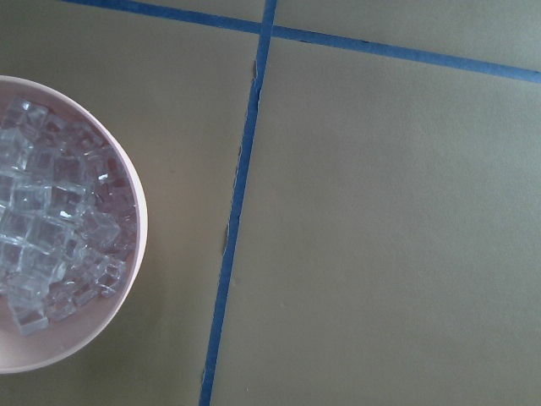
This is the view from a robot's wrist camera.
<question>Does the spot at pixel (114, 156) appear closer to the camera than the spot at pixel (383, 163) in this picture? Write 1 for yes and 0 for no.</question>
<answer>1</answer>
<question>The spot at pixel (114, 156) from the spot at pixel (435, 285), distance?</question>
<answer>0.303 m</answer>
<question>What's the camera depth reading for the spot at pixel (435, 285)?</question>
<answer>0.364 m</answer>
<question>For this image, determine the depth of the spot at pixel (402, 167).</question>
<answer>0.358 m</answer>
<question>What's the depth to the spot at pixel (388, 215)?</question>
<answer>0.360 m</answer>
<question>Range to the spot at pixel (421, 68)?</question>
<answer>0.355 m</answer>
